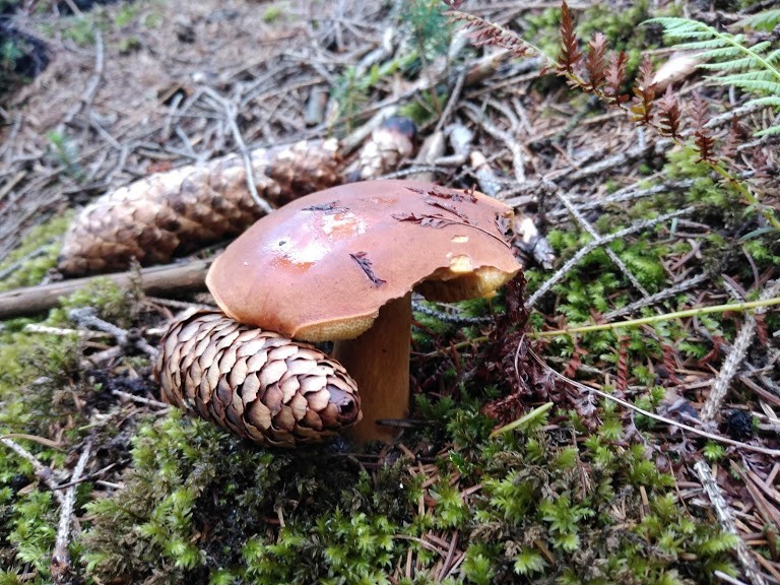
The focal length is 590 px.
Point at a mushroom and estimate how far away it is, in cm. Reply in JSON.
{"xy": [365, 275], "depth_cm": 15.1}
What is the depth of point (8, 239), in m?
0.349
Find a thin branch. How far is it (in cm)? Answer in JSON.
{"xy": [597, 244], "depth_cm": 21.0}
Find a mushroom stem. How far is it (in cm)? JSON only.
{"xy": [380, 370], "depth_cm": 18.4}
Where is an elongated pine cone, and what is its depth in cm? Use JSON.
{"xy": [192, 206], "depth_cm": 28.4}
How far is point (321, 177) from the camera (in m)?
0.298
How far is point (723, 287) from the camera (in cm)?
19.6
